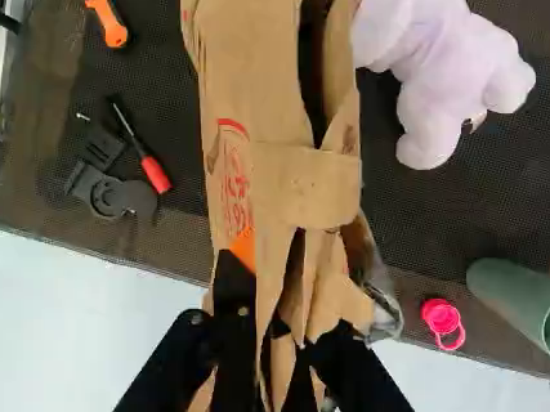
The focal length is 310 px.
I need to know if the red-handled screwdriver at (153,171) is closer than 40 cm to the camera. Answer yes or no. No
Does pixel (70,207) lie beyond 90 cm of the camera? Answer yes or no. No
how far between pixel (463,229) and the red-handled screwdriver at (153,171)
Give it in cm. A rough figure will do. 51 cm
Tell me if pixel (463,229) is nearer to the camera than 30 cm. Answer yes or no. No
How far does the camera sit from pixel (501,411)? Give it in cm. A rough figure will do. 125 cm
i need the depth for pixel (522,287)
Give it in cm. A rough figure will do. 41 cm
Which is the closer of the two, pixel (102,287) or pixel (144,375)? Pixel (144,375)
